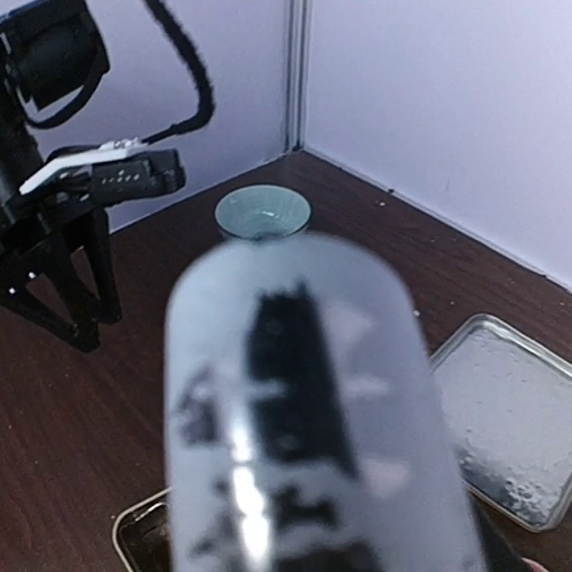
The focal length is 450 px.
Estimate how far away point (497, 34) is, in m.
0.48
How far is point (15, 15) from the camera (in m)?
0.19
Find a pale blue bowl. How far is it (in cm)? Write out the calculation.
Position in the image: (257, 212)
Opposite edges: (215, 212), (310, 212)
Size in the image = 310 - 215 = 95 px
Actual size ≈ 11.1 cm
Distance from the camera = focal length * actual size / size in the image = 450 * 11.1 / 95 = 52.6 cm
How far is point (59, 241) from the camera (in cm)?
21.6
